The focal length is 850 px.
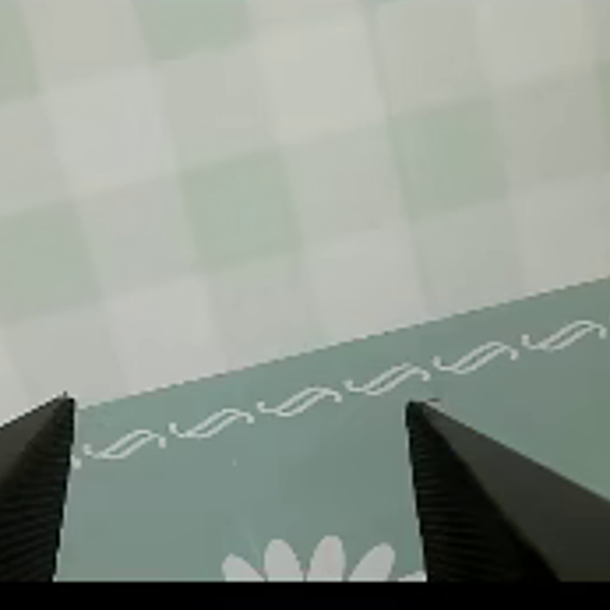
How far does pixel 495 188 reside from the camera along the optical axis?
31.7cm

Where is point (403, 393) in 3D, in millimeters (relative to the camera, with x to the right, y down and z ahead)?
(38, 34, 328)

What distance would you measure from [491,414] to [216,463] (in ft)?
0.354

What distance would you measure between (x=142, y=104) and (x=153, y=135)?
0.012 meters

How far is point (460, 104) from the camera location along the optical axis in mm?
310

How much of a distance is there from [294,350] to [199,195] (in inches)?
2.69

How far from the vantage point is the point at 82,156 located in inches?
11.90

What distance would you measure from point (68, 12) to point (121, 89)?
0.032 m

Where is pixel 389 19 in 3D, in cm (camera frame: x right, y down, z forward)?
(3.0, -10.2, 30.3)

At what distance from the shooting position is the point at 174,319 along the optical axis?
0.316 metres

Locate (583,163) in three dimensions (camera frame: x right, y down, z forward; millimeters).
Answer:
(102, -52, 317)

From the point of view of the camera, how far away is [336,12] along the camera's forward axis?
0.301m

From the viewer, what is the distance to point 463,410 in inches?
13.03

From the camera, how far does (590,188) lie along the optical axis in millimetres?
319

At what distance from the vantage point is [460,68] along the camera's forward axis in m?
0.308

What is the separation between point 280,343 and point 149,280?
0.179ft

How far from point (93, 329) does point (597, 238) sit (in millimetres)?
191

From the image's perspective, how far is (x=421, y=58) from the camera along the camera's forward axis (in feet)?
1.003
